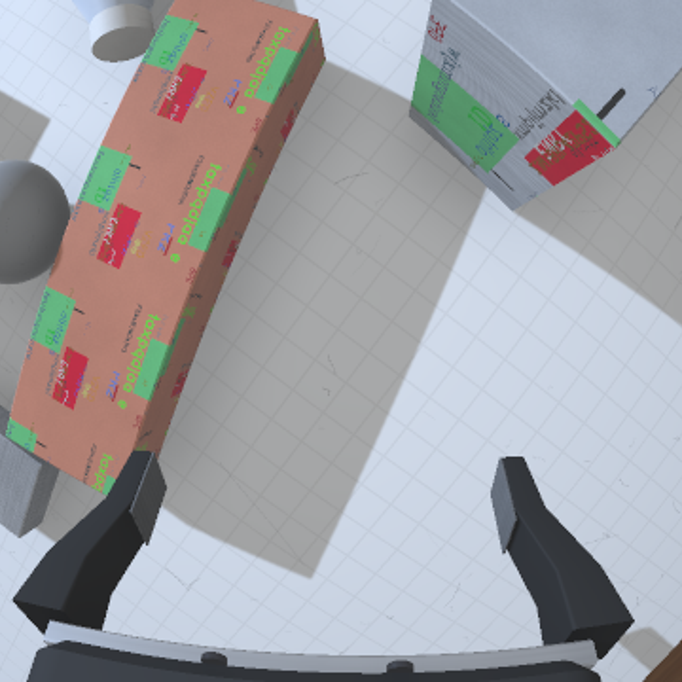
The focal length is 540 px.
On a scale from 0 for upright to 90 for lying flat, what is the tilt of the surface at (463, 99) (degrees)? 0
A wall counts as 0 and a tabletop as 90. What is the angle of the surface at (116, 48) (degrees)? 0
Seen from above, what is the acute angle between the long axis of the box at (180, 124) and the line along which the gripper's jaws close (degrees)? 67
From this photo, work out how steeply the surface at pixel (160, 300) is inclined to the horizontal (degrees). 0
